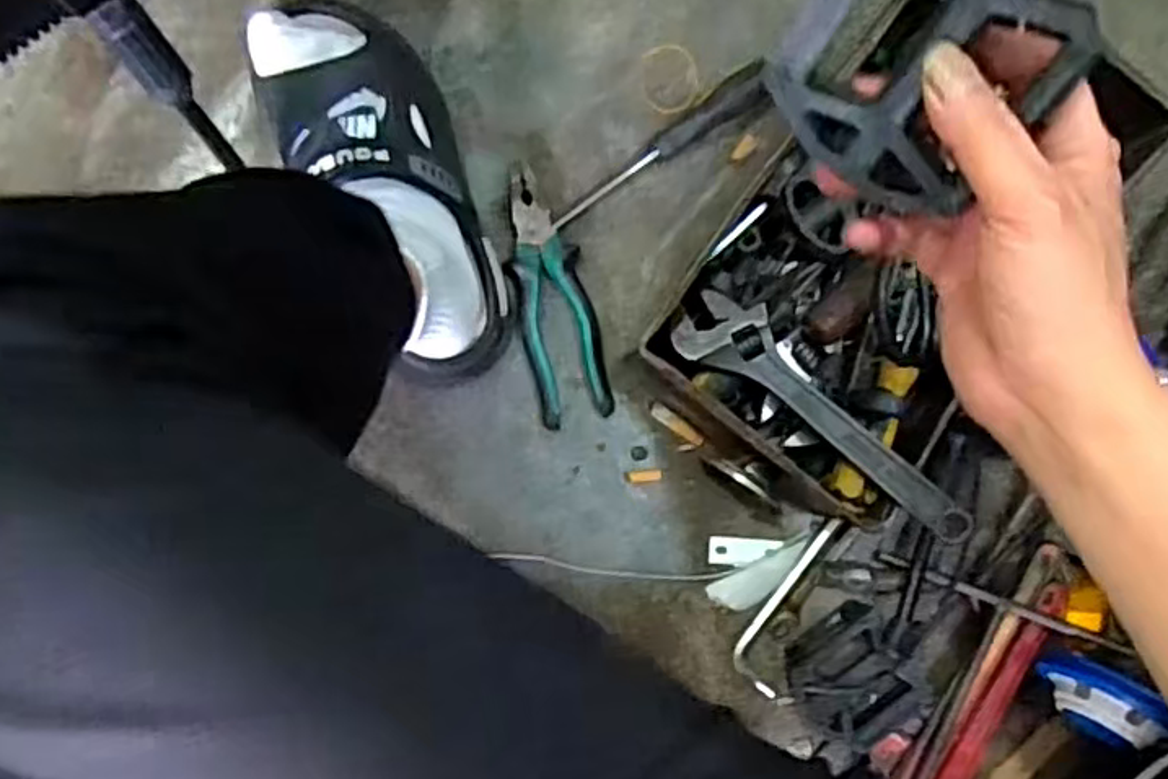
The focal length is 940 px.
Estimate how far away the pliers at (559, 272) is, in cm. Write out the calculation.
Opposite edges: (508, 186), (561, 405)
Physical size across the view ≈ 16.8 cm
Size in the image = √((561 - 508)² + (405 - 186)²) = 225 px
Depth = focal length × physical size / size in the image = 940 × 16.8 / 225 = 70.2 cm
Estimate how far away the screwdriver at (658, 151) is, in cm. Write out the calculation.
Opposite edges: (552, 219), (765, 83)
Physical size across the view ≈ 18.7 cm
Size in the image = √((765 - 552)² + (219 - 83)²) = 253 px
Depth = focal length × physical size / size in the image = 940 × 18.7 / 253 = 69.5 cm
